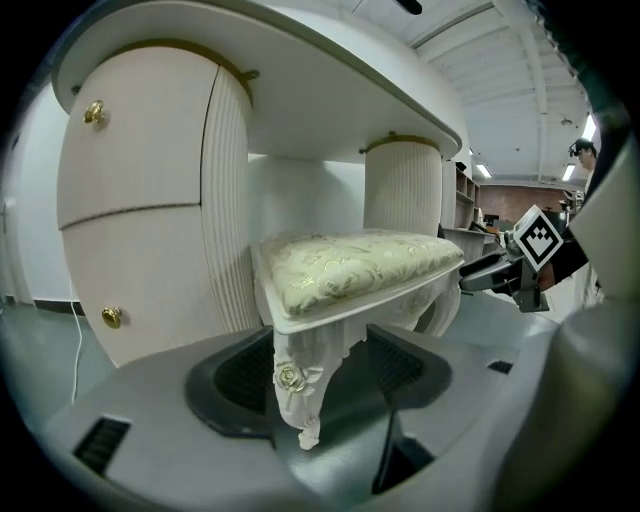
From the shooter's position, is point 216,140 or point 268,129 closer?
point 216,140

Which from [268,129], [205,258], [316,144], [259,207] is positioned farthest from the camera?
[259,207]

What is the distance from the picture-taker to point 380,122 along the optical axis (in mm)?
299

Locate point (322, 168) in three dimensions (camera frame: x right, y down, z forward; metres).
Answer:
(0.013, -0.411, 0.666)

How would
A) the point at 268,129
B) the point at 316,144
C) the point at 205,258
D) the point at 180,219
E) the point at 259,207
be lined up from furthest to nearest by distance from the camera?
the point at 259,207 → the point at 316,144 → the point at 268,129 → the point at 205,258 → the point at 180,219

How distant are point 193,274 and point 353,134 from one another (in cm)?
51.6

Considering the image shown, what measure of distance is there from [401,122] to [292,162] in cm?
47.1

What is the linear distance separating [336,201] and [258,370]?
2.466ft

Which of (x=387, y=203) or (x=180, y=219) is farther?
(x=387, y=203)

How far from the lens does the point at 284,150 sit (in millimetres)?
511

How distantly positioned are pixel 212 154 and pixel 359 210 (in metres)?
0.746

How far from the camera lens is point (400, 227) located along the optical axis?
1.394 ft

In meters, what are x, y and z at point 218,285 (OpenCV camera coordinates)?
(-0.146, 0.045, 0.191)

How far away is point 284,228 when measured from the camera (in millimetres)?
672

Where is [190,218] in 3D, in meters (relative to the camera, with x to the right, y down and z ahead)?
(-0.153, -0.042, 0.144)

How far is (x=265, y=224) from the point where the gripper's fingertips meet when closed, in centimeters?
61.3

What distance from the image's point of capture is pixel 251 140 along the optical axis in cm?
40.1

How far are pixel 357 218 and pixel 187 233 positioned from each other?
0.769m

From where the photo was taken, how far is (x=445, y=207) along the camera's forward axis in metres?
1.053

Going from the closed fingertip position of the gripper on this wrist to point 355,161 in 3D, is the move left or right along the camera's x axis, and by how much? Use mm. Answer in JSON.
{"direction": "right", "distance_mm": 155}

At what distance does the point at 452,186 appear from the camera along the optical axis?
3.172 ft

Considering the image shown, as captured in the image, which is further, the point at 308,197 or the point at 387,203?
the point at 308,197

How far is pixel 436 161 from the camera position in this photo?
357mm

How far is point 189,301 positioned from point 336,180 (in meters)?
0.744

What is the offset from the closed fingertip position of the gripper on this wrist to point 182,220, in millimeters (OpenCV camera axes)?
(-165, -92, 26)

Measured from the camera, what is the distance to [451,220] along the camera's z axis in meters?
1.015
